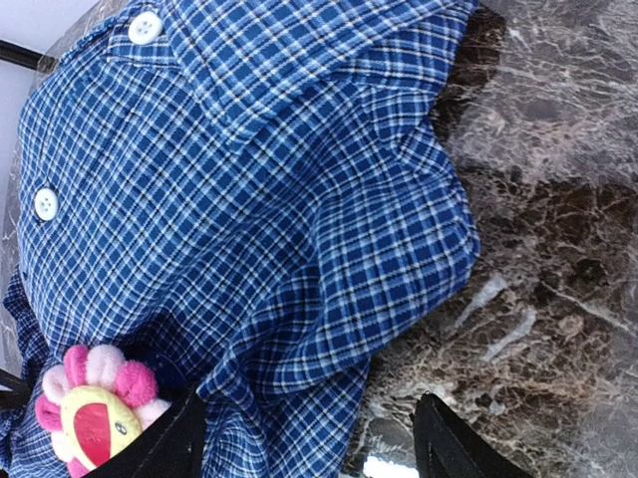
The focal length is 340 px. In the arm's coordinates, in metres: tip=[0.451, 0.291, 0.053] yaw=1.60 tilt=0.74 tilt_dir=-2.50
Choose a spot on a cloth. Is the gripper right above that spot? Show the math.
Cloth: at (262, 221)
Going straight down, the gripper lands at: (328, 401)
Gap right in the picture ≈ -0.018 m
Gap up in the picture ≈ 0.060 m
Picture right, in the arm's axes = (cos(yaw), sin(yaw)) = (cos(1.60), sin(1.60)) = (-0.029, 1.000)
Picture up, in the arm's axes = (-sin(yaw), cos(yaw)) = (-1.000, -0.029)
Move = gap right × picture right + gap up × picture up = -0.018 × (-0.029, 1.000) + 0.060 × (-1.000, -0.029) = (-0.059, -0.020) m
Goal = tip + move = (0.451, 0.291) + (-0.059, -0.020) = (0.392, 0.271) m
Distance to move = √((-0.059)² + (-0.020)²) = 0.062 m
Lined up (within 0.02 m)? 0.062 ≥ 0.02, so no
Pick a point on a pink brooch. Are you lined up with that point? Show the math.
Pink brooch: at (98, 403)
Going straight down, the gripper lands at: (328, 401)
Gap right in the picture ≈ -0.071 m
Gap up in the picture ≈ -0.007 m
Picture right, in the arm's axes = (cos(yaw), sin(yaw)) = (cos(1.60), sin(1.60)) = (-0.029, 1.000)
Picture up, in the arm's axes = (-sin(yaw), cos(yaw)) = (-1.000, -0.029)
Move = gap right × picture right + gap up × picture up = -0.071 × (-0.029, 1.000) + (-0.007) × (-1.000, -0.029) = (0.009, -0.071) m
Goal = tip + move = (0.451, 0.291) + (0.009, -0.071) = (0.460, 0.220) m
Distance to move = √(0.009² + (-0.071)²) = 0.072 m
Lined up (within 0.02 m)? 0.072 ≥ 0.02, so no
